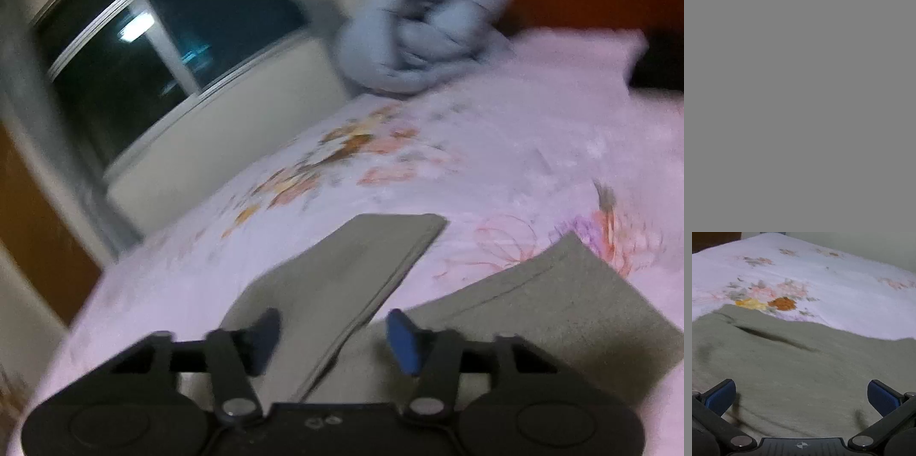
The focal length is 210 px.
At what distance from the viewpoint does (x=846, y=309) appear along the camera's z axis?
43.2 centimetres

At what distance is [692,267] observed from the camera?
0.485 metres

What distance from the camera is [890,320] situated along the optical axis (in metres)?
0.424

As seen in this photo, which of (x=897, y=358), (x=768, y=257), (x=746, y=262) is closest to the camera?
(x=897, y=358)

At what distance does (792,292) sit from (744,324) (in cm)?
24.5

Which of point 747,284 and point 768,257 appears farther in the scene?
point 768,257

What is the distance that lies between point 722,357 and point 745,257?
533 mm

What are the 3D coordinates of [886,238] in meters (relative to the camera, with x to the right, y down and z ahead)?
(0.688, -0.863, 1.448)

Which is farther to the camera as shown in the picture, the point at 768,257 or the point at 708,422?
the point at 768,257

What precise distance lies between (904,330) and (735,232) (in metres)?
1.811

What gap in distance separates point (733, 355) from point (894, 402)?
0.164m

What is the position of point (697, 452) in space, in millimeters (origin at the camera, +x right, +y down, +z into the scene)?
(-33, 34, 51)

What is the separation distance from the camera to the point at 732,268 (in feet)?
1.734

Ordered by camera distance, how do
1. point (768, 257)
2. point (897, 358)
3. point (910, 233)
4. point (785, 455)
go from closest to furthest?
point (785, 455), point (897, 358), point (768, 257), point (910, 233)

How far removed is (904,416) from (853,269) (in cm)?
77.2

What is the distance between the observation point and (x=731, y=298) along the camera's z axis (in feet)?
1.266

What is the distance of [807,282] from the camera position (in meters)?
0.531

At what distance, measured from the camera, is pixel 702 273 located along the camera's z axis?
46.3 centimetres

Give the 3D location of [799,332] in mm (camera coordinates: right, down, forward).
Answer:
(-5, -15, 264)

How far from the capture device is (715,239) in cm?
170.8

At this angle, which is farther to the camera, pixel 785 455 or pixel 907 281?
pixel 907 281

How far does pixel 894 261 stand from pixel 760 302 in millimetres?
1527

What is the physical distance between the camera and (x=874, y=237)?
1.469m
